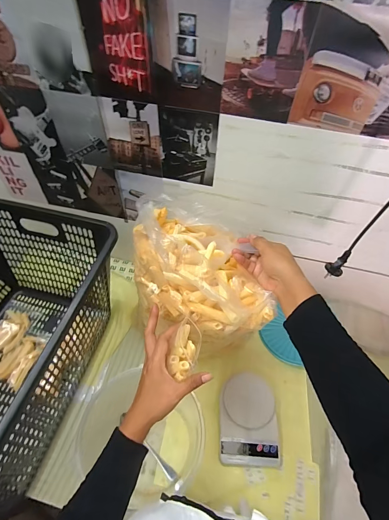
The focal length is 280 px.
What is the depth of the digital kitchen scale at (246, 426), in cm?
62.9
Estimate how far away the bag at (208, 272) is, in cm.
51.8
